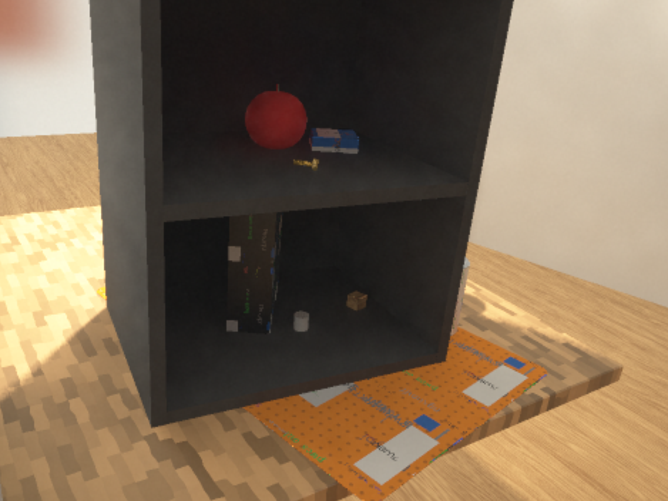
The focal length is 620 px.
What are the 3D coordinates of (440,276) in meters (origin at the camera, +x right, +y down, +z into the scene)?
(0.145, 0.036, 0.858)

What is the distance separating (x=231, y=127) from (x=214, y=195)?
31.3 cm

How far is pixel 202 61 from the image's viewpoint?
0.879 meters

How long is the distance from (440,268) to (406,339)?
12.5 cm

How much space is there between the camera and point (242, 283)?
854 millimetres

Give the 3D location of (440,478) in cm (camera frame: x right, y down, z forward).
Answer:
(30.1, 64.6, 177.6)

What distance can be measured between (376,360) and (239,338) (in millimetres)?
193

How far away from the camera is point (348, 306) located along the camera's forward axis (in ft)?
3.233

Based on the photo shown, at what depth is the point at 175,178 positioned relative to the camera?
2.280ft

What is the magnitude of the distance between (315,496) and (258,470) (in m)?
0.066

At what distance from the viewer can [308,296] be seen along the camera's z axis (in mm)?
1006

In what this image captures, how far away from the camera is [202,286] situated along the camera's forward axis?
1003 millimetres

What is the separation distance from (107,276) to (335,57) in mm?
482

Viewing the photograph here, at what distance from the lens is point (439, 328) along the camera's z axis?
2.865ft

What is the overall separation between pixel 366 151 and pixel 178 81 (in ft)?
0.932

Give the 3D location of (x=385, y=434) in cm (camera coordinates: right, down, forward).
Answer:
(6.0, 21.7, 73.6)

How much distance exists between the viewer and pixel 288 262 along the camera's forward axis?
1079mm

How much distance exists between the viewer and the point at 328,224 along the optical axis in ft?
3.568
